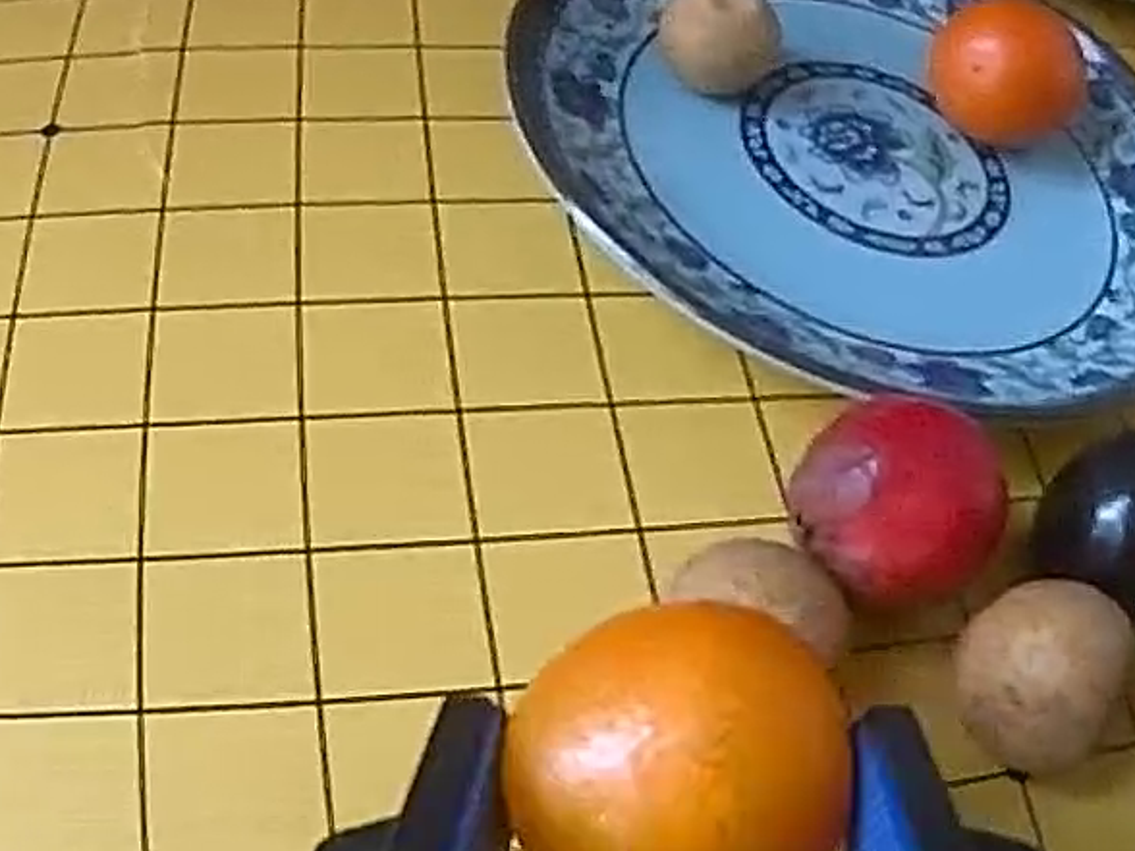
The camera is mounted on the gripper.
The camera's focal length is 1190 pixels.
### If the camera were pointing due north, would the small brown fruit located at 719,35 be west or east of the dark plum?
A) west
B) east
A

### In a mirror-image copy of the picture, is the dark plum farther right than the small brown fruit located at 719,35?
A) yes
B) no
B

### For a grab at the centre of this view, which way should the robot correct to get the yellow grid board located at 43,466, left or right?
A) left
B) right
A

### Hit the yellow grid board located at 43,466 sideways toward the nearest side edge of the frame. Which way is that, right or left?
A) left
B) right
A

